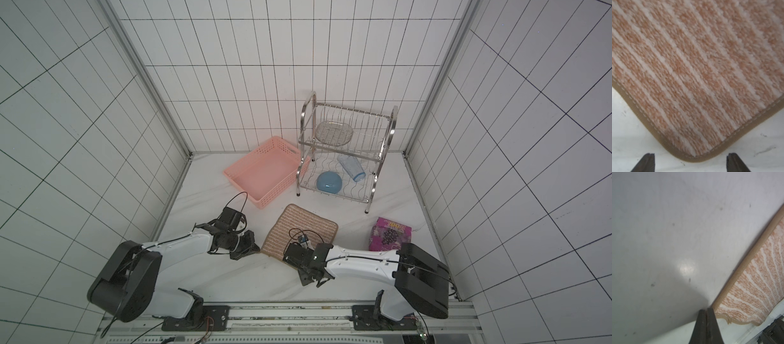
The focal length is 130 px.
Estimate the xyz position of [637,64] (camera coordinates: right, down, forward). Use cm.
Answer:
(-4.6, -1.5, 9.8)

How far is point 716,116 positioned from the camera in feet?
0.365

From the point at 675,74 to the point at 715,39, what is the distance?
0.124 feet

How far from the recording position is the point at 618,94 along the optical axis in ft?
0.340

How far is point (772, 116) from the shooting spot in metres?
0.114

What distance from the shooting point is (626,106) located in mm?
106

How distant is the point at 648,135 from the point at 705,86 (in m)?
0.062

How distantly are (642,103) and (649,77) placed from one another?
0.021m

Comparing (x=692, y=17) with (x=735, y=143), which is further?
(x=735, y=143)

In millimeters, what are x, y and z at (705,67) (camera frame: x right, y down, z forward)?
(5, -13, 101)

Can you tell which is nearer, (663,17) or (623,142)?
(663,17)

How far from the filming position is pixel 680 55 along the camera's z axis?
0.323 ft

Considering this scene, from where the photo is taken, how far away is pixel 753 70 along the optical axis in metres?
0.104

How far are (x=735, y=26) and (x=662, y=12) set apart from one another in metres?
0.052

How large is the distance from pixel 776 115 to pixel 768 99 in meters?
0.016

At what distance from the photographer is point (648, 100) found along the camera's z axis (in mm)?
106

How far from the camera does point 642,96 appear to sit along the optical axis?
0.343 feet

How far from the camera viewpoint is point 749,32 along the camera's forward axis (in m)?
0.098

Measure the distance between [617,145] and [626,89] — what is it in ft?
0.160

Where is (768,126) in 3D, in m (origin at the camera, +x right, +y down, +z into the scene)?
(0.059, 0.032, 0.116)

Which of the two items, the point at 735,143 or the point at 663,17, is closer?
the point at 663,17
